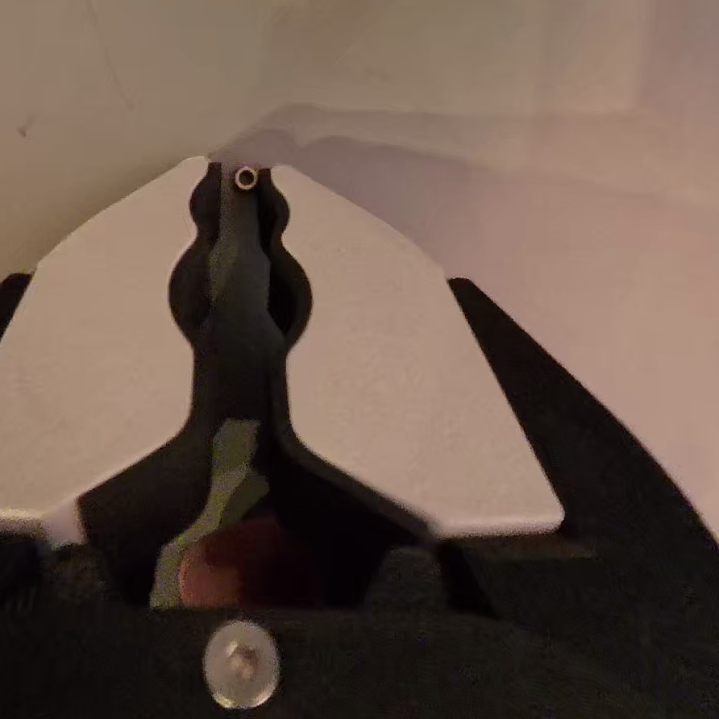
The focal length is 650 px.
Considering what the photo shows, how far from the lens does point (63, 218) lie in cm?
13.3

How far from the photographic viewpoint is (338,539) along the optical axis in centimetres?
8.0

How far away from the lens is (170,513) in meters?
0.076

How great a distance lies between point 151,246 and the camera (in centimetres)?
9.6

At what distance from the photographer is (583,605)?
6.9 centimetres

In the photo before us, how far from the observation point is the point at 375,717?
5.6 centimetres

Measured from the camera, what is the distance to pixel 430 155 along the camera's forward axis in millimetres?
149

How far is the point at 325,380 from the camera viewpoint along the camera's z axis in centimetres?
8.3

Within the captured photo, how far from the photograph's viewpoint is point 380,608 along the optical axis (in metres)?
0.065
